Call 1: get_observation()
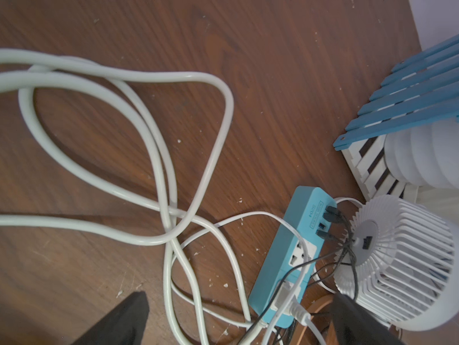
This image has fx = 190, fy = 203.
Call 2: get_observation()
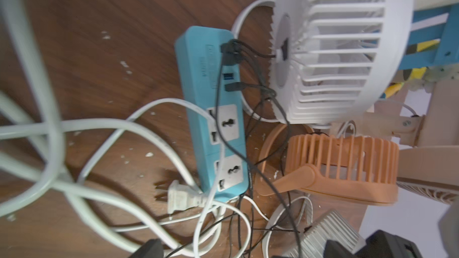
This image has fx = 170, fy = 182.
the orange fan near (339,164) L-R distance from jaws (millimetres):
right 101
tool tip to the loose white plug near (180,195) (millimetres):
98
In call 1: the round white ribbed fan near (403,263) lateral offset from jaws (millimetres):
right 155
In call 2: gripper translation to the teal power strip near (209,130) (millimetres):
left 32, up 19, forward 94
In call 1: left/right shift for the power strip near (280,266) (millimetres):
right 51
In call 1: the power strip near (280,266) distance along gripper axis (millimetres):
92
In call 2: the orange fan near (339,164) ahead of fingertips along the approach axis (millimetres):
82
